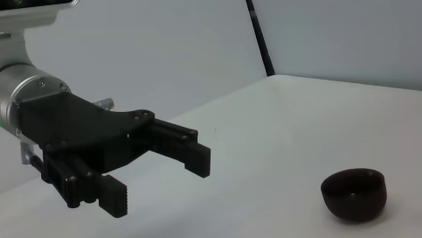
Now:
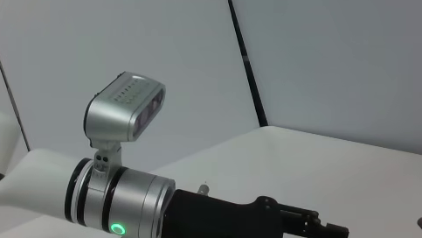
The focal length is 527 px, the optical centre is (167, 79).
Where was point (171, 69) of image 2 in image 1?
[176, 22]
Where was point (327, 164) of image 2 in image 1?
[335, 107]
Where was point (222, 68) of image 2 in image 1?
[227, 19]
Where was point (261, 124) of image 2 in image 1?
[268, 74]
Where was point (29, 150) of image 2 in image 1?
hidden
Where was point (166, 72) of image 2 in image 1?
[171, 25]
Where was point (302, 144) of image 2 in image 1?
[309, 90]
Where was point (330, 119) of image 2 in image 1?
[337, 64]
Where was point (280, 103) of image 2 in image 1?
[287, 52]
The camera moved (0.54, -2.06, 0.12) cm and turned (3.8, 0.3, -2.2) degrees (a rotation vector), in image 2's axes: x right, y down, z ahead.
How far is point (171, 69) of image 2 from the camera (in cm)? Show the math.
In image 1: (176, 22)
Lens distortion: small
With the camera's turn undone = (176, 22) rotated by (-3.8, -0.3, 2.2) degrees = (175, 57)
Disparity in y = 57 - 69 = -12 px
Pixels from centre = 57 - 79 = -22 px
Depth = (focal length * move down - pixels from centre * move ahead) / disparity = (527 * (-2.06) - (-22) * 0.12) / (-12) = (-1085.62 - (-2.64)) / (-12) = -1082.98 / (-12) = 90.2 cm
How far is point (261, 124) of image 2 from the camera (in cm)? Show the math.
In image 1: (268, 74)
Lens distortion: small
With the camera's turn undone = (268, 74) rotated by (-3.8, -0.3, 2.2) degrees = (265, 113)
Disparity in y = 113 - 124 = -11 px
Pixels from centre = 113 - 79 = 34 px
Depth = (focal length * move down - pixels from centre * move ahead) / disparity = (527 * (-2.06) - 34 * 0.12) / (-11) = (-1085.62 - 4.08) / (-11) = -1089.7 / (-11) = 99.1 cm
